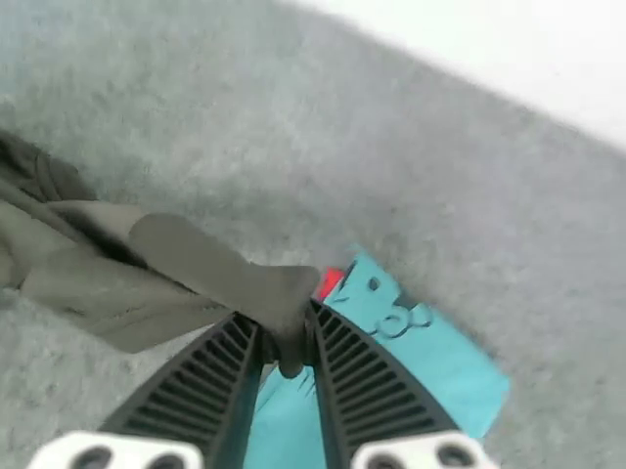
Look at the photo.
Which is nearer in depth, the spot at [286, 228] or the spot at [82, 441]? the spot at [82, 441]
